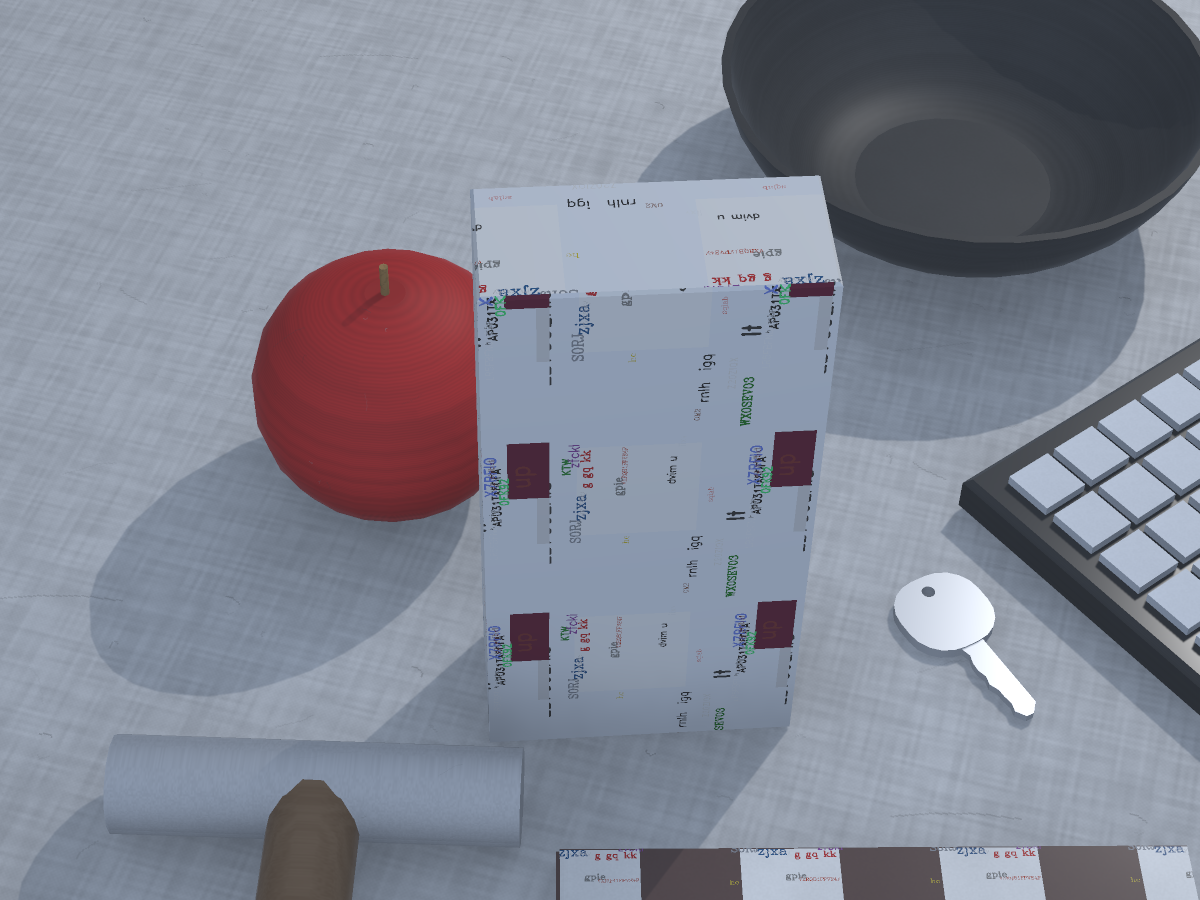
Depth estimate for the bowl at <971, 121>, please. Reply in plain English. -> 34.1 inches, roughly.
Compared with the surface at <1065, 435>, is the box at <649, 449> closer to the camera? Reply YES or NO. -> YES
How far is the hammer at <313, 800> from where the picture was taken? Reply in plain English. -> Maybe 25.2 inches.
